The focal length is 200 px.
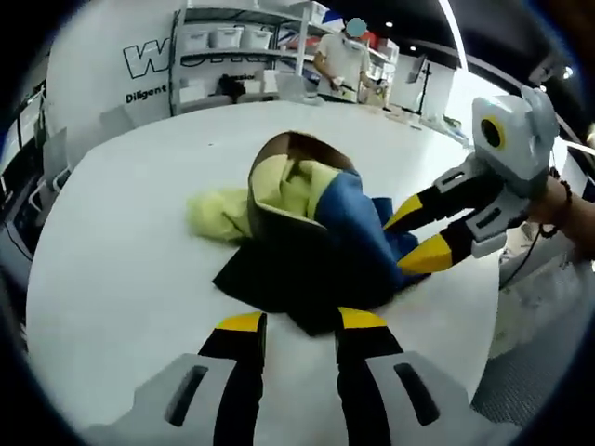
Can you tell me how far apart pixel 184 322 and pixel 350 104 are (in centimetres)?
169.8

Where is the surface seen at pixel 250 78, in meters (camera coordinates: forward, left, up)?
(2.168, 0.721, 2.036)

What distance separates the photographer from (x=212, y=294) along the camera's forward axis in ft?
0.49

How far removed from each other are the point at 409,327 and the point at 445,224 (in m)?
0.22

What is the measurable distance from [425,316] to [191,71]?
278.5 centimetres

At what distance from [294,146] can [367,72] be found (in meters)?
1.72

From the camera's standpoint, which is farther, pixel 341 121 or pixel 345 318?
pixel 341 121

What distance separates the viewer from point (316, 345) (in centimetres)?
13.0

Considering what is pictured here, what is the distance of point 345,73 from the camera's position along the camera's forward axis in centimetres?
121.3

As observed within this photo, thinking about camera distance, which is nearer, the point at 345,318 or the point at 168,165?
the point at 345,318

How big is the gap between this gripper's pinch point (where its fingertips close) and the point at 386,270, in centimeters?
6.6

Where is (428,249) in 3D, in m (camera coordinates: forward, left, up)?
(0.135, -0.102, -0.021)

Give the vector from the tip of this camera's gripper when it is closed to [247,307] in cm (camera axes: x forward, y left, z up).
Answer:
(2.3, 4.2, -1.8)

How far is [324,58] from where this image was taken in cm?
118.4

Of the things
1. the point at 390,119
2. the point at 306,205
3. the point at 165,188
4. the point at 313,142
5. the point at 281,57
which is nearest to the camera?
the point at 306,205

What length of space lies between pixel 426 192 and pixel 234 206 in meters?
0.20

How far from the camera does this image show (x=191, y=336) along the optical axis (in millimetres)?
118

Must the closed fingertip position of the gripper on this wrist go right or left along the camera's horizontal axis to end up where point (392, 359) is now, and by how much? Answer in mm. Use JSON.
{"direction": "right", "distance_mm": 38}

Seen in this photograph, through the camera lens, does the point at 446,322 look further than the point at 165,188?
No

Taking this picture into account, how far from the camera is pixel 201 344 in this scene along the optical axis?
0.12 m

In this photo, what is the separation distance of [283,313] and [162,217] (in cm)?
19.4

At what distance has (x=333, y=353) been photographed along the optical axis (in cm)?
12.6

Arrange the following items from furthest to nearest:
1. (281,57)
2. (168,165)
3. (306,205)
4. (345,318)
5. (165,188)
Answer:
(281,57), (168,165), (165,188), (306,205), (345,318)

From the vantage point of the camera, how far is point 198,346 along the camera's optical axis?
114 millimetres

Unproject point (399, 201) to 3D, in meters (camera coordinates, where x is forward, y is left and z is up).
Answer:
(0.298, -0.162, 0.036)

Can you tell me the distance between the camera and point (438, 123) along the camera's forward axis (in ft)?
8.37

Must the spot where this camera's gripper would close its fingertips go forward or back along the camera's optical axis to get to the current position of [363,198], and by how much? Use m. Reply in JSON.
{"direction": "forward", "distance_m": 0.022}
